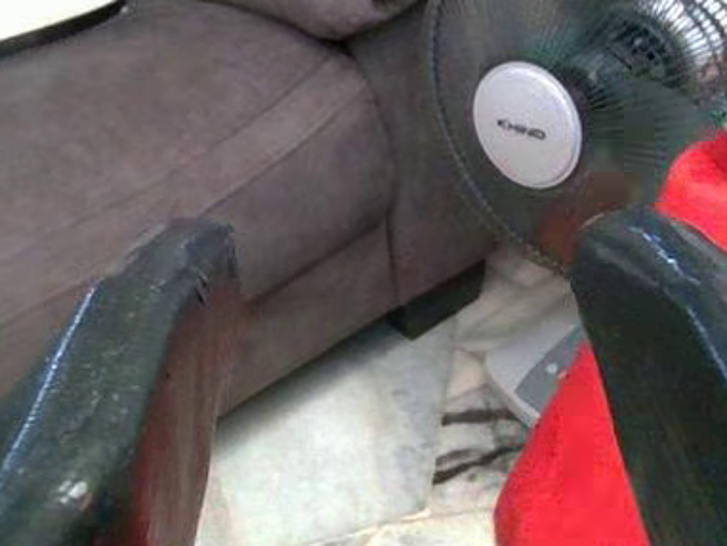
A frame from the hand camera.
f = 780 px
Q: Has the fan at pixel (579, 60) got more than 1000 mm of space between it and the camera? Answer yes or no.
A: No
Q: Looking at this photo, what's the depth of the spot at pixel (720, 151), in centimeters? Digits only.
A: 39.1
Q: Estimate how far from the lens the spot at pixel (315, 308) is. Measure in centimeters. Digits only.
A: 82.9
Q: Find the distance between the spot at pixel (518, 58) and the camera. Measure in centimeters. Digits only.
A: 57.9
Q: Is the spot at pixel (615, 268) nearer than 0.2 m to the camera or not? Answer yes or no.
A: Yes
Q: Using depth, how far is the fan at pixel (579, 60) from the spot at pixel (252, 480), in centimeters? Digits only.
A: 55.8
